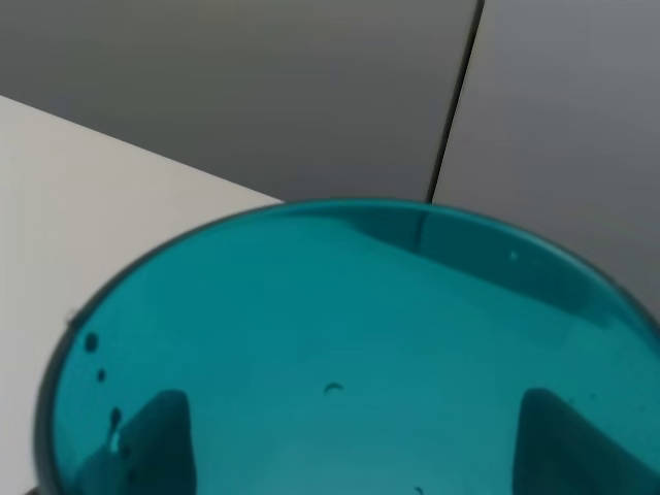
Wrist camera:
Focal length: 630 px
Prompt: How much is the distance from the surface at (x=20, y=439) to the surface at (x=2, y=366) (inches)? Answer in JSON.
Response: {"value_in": 1.3}

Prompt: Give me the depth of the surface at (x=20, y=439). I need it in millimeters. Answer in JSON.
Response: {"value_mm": 227}

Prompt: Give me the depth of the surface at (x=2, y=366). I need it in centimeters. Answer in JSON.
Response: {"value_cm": 24.3}

